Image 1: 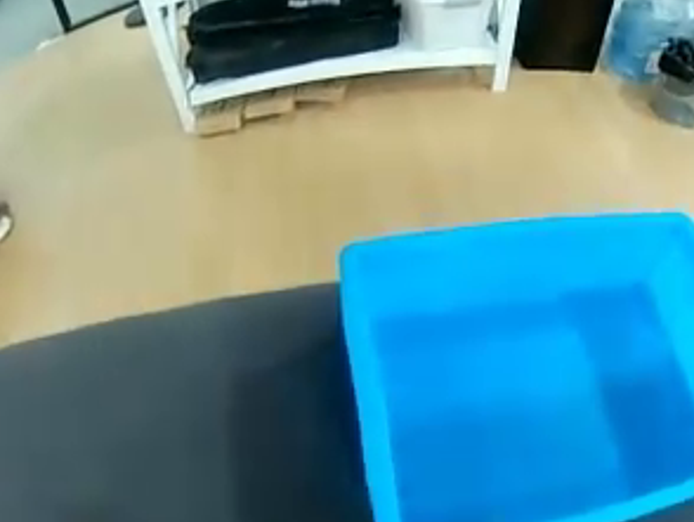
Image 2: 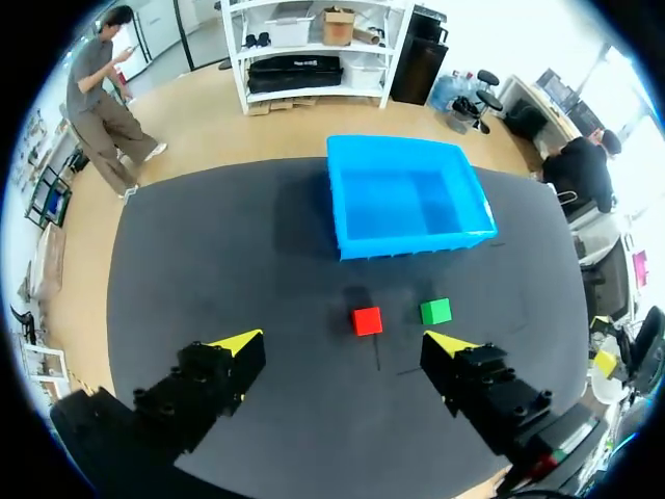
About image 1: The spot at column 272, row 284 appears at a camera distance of 1.3 m.
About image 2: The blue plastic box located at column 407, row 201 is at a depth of 0.3 m.
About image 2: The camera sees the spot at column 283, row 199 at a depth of 0.3 m.
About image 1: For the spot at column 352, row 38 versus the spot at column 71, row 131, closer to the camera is the spot at column 352, row 38.
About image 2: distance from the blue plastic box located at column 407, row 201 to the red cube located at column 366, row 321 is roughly 0.2 m
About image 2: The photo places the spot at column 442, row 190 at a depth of 0.3 m.
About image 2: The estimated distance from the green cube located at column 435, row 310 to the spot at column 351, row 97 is 1.9 m.
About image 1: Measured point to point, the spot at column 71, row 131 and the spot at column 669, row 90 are 2.4 m apart.
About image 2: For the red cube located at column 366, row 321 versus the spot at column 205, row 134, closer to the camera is the red cube located at column 366, row 321.
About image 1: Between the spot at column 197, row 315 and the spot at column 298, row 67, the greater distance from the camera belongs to the spot at column 298, row 67.
